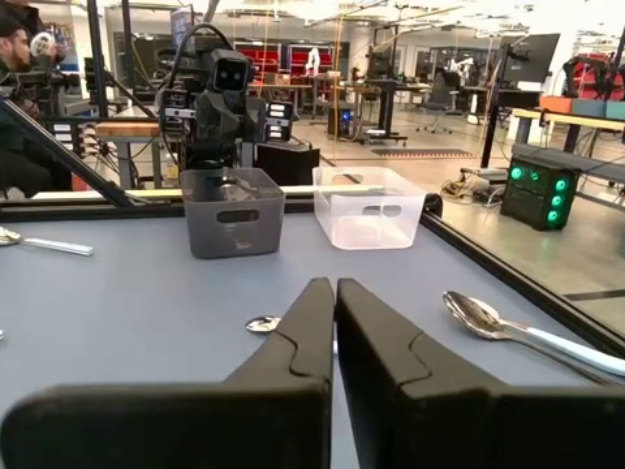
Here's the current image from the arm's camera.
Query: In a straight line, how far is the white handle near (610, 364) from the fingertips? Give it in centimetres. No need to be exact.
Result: About 39 cm straight-line.
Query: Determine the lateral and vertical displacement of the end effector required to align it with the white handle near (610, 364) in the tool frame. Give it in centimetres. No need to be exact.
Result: Move the gripper 27 cm to the right and 18 cm down.
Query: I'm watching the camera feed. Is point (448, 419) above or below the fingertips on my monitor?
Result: In the frame, point (448, 419) is below the fingertips.
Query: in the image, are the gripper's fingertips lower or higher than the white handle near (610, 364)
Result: In the image, the gripper's fingertips appear higher than the white handle near (610, 364).
